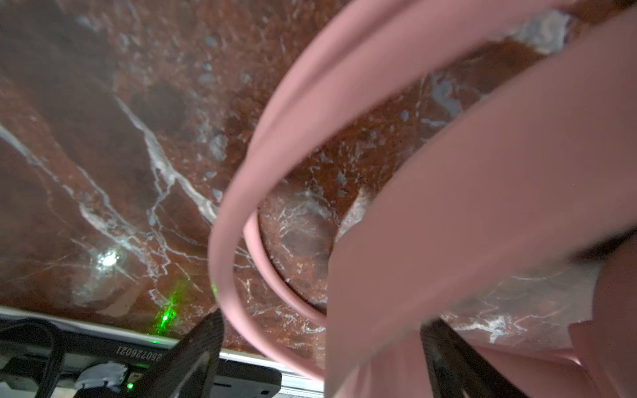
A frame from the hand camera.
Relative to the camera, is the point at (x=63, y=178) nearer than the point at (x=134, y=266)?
Yes.
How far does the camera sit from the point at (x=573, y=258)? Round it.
Around 11 centimeters.
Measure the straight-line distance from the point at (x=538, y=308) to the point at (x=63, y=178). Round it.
Around 24 centimeters.
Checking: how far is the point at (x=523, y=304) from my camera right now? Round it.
Around 13 centimeters.
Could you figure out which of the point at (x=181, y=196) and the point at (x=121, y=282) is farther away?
The point at (x=121, y=282).
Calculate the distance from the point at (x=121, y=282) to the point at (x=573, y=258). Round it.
Around 23 centimeters.
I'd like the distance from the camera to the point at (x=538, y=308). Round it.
Around 14 centimeters.
